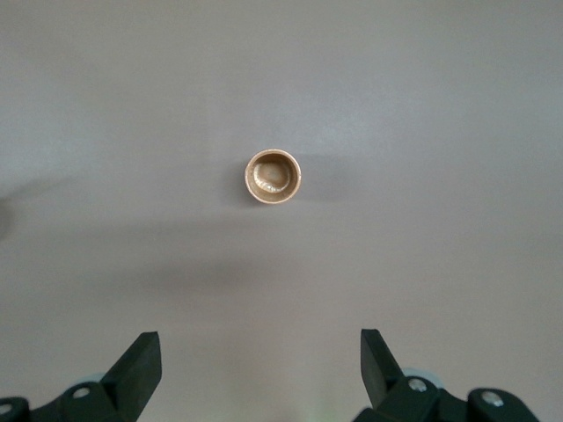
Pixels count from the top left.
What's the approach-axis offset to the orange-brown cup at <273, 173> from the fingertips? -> 43.8 centimetres
